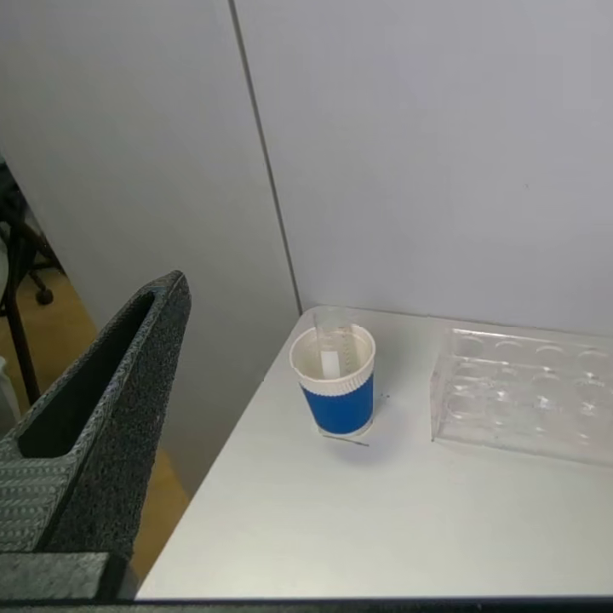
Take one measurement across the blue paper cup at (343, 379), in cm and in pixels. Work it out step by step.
Physical span ≈ 6.8 cm
Edge pixels: (299, 379), (372, 379)
Apparent span = 372 - 299 = 73 px
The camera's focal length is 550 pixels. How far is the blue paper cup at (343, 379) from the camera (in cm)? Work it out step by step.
Depth = focal length × physical span / apparent span = 550 × 6.8 / 73 = 51.2 cm
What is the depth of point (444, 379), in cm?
54.3
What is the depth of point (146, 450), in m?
0.094
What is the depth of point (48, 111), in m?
0.672
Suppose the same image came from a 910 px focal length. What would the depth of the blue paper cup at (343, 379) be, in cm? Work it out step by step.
Depth = focal length × physical span / apparent span = 910 × 6.8 / 73 = 84.8 cm
